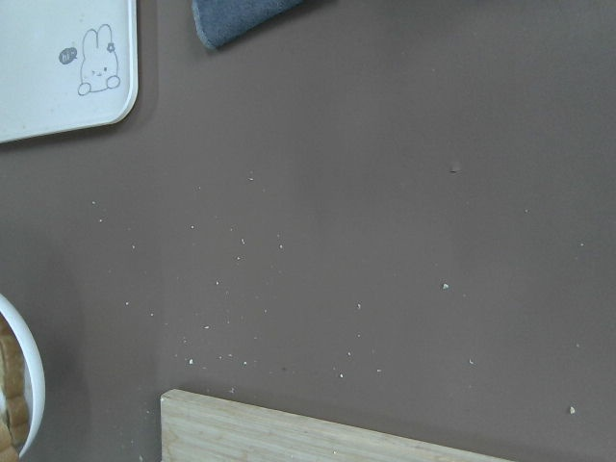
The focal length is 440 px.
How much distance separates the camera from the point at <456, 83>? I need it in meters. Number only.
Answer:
0.287
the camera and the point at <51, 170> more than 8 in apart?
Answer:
yes
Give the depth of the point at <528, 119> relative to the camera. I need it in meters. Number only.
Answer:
0.269
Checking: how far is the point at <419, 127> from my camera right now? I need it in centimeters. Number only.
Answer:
29.8
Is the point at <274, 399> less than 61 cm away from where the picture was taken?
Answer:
yes
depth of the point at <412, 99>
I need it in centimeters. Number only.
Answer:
30.0
